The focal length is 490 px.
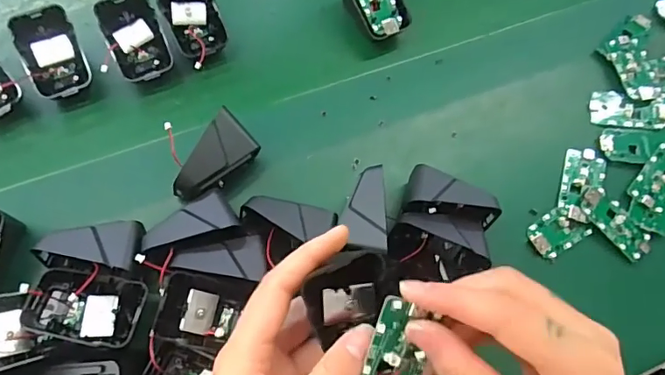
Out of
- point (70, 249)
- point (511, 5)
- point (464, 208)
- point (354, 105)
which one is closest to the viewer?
point (70, 249)

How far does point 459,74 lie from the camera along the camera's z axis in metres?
0.43

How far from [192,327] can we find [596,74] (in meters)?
0.40

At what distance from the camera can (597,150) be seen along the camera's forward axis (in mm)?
417

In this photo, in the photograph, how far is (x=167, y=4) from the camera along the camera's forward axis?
1.328 feet

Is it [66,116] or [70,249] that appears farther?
[66,116]

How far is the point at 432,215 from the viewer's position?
1.153 feet

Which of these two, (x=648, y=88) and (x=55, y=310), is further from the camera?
(x=648, y=88)

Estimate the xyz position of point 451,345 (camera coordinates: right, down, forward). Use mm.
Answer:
(53, 70, 219)

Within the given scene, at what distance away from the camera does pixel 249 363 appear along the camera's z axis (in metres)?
0.22

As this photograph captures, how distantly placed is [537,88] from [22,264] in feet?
1.42

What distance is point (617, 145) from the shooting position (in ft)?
1.37

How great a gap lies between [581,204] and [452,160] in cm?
10.4

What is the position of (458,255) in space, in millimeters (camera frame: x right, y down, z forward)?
(91, 49, 358)

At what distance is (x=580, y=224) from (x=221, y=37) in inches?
12.94

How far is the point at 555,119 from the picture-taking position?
1.394 ft

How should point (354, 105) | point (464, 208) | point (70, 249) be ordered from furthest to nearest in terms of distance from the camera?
point (354, 105) > point (464, 208) > point (70, 249)

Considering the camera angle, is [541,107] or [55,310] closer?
[55,310]

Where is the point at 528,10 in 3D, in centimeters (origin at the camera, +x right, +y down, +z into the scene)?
(19.1, -17.3, 49.1)

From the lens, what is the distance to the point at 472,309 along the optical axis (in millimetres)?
213

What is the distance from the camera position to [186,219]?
0.33m

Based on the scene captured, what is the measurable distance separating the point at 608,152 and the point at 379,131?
7.54 inches

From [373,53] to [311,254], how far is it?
0.812 ft
